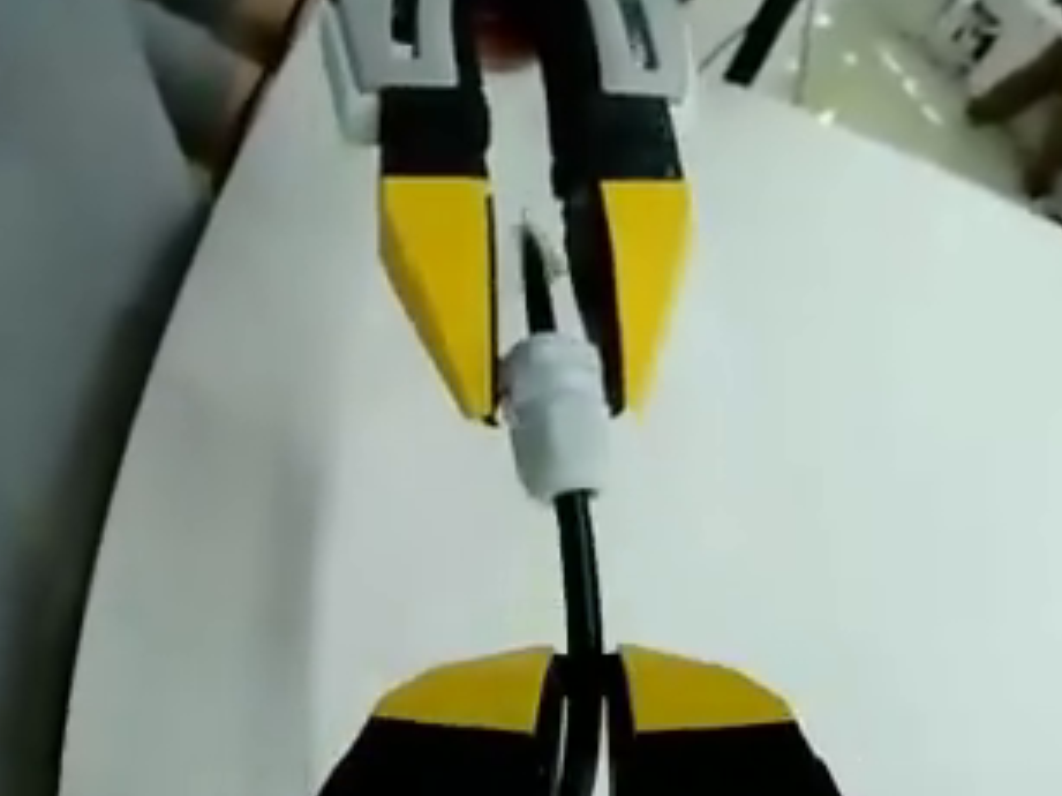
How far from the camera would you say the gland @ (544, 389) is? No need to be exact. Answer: approx. 5 inches
